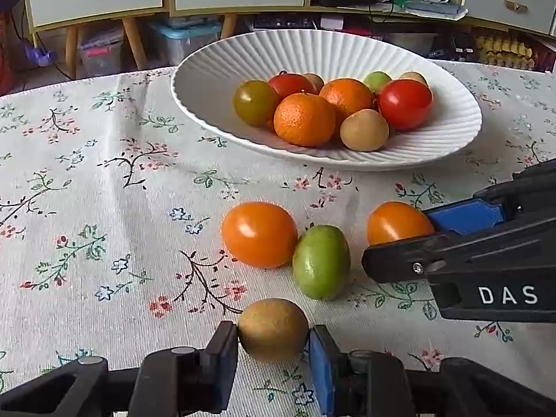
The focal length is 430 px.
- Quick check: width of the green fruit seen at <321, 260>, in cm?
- 2.5 cm.
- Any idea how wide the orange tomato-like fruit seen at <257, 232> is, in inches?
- 1.4 in.
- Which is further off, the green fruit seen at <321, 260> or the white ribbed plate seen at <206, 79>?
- The white ribbed plate.
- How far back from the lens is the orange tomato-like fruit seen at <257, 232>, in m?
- 0.193 m.
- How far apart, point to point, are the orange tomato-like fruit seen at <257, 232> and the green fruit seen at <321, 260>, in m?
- 0.032 m.
